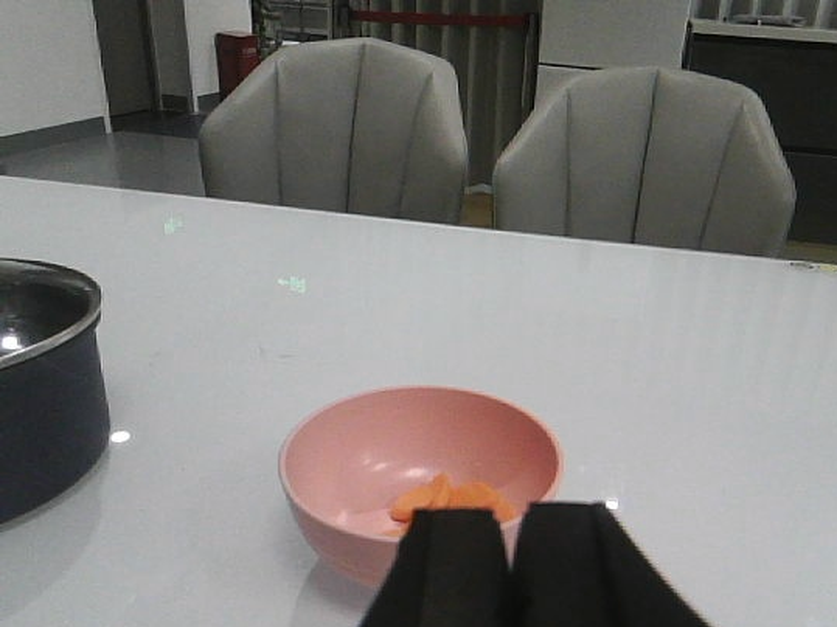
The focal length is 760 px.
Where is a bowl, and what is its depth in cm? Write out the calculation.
Location: (367, 449)
Edges: (291, 508), (556, 443)
Size in the image = √((556 - 291)² + (508 - 443)²) = 273 px
Real size ≈ 13.9 cm
Distance = focal length × real size / size in the image = 760 × 13.9 / 273 = 38.7 cm
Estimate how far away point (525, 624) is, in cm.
9.5
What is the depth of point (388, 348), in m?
0.615
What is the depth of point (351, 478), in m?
0.416
